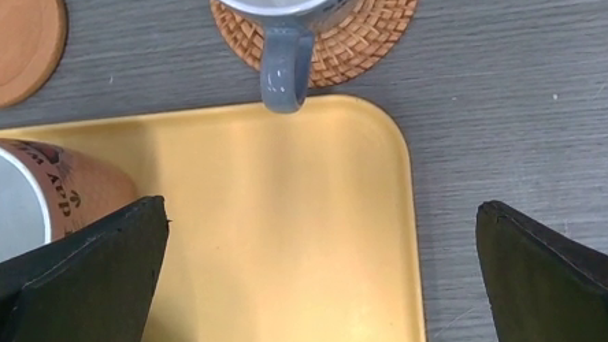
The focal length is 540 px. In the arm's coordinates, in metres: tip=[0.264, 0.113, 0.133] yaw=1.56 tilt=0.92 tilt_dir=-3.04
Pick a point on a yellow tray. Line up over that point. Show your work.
Yellow tray: at (286, 331)
Where the gripper would land: (356, 192)
Gap right in the picture ≈ -0.036 m
Gap up in the picture ≈ -0.070 m
Picture right, in the arm's axes = (cos(yaw), sin(yaw)) = (cos(1.56), sin(1.56)) = (0.011, 1.000)
Picture up, in the arm's axes = (-sin(yaw), cos(yaw)) = (-1.000, 0.011)
Move = gap right × picture right + gap up × picture up = -0.036 × (0.011, 1.000) + (-0.070) × (-1.000, 0.011) = (0.070, -0.037) m
New position = tip + move = (0.264, 0.113) + (0.070, -0.037) = (0.334, 0.076) m
Length of the move = √(0.070² + (-0.037)²) = 0.079 m
Lined up before moving (within 0.02 m)? 0.079 ≥ 0.02, so no
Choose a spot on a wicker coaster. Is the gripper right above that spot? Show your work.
Wicker coaster: at (351, 48)
Where the gripper would land: (356, 192)
Gap right in the picture ≈ -0.002 m
Gap up in the picture ≈ 0.071 m
Picture right, in the arm's axes = (cos(yaw), sin(yaw)) = (cos(1.56), sin(1.56)) = (0.011, 1.000)
Picture up, in the arm's axes = (-sin(yaw), cos(yaw)) = (-1.000, 0.011)
Move = gap right × picture right + gap up × picture up = -0.002 × (0.011, 1.000) + 0.071 × (-1.000, 0.011) = (-0.071, -0.001) m
New position = tip + move = (0.264, 0.113) + (-0.071, -0.001) = (0.193, 0.112) m
Length of the move = √((-0.071)² + (-0.001)²) = 0.071 m
Lined up (within 0.02 m)? 0.071 ≥ 0.02, so no
